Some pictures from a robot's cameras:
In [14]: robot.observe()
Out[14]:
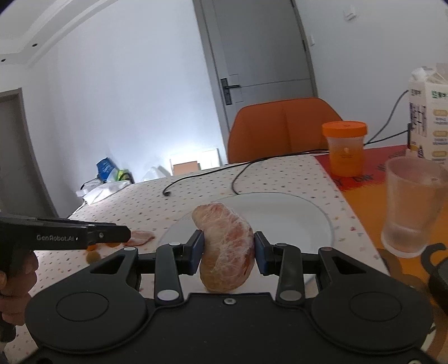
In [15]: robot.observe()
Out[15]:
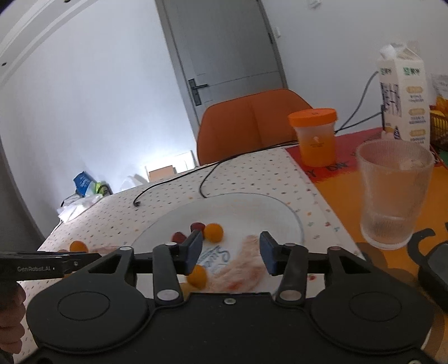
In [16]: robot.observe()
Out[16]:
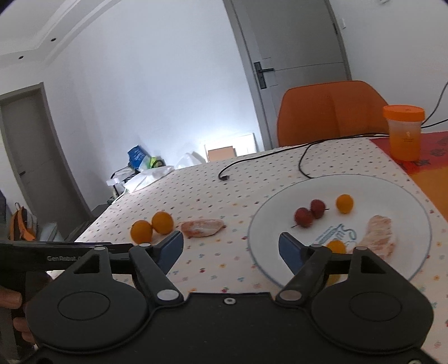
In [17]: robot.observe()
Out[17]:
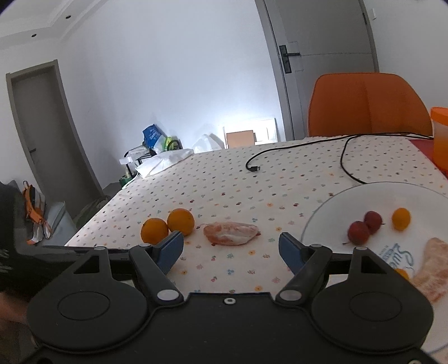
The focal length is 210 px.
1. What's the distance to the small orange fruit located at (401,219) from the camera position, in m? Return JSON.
{"estimate_m": 0.17}
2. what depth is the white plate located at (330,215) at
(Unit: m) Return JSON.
{"estimate_m": 0.20}
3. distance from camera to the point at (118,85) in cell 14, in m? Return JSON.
{"estimate_m": 1.62}
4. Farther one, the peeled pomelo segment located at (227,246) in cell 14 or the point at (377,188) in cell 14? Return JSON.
{"estimate": "point at (377,188) in cell 14"}
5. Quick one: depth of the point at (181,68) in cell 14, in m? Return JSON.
{"estimate_m": 1.56}
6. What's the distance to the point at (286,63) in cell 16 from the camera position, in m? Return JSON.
{"estimate_m": 1.44}
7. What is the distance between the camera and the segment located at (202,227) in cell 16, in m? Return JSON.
{"estimate_m": 0.30}
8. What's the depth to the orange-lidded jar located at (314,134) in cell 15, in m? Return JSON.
{"estimate_m": 0.37}
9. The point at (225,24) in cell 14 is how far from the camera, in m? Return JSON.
{"estimate_m": 1.39}
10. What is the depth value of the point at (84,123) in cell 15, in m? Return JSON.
{"estimate_m": 1.59}
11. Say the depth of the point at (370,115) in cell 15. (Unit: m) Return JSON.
{"estimate_m": 0.72}
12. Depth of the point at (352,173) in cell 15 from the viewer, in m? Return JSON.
{"estimate_m": 0.33}
